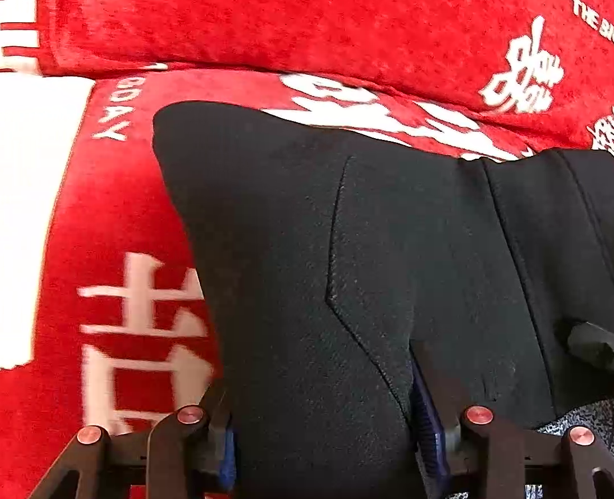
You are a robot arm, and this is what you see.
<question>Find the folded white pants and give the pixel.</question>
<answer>Not visible</answer>
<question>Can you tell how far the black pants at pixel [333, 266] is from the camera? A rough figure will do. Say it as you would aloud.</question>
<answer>Ten centimetres</answer>
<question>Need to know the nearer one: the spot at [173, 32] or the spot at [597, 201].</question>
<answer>The spot at [597, 201]</answer>
